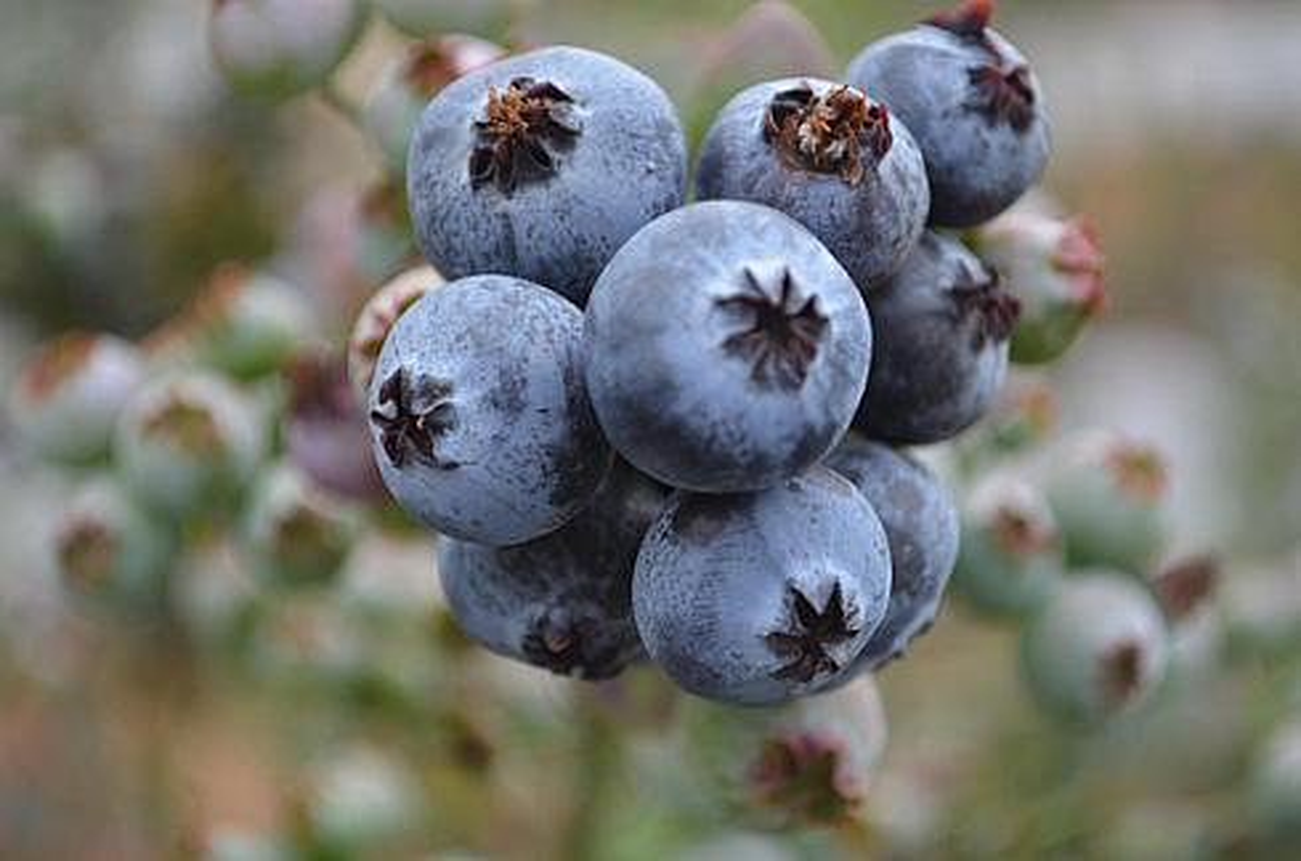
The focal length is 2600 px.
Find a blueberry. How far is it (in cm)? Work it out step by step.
Location: (726, 349)
Edge pixels: (691, 487), (758, 205)
Apparent span = √((758 − 691)² + (487 − 205)²) = 290 px
True span ≈ 1.5 cm
Distance = focal length × true span / apparent span = 2600 × 1.5 / 290 = 13.4 cm
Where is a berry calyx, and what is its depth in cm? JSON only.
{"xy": [827, 131], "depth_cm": 14.7}
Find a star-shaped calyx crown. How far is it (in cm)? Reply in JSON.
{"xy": [773, 328], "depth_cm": 13.8}
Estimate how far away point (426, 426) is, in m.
0.14
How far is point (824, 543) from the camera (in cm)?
14.4
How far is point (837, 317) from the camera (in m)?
0.14
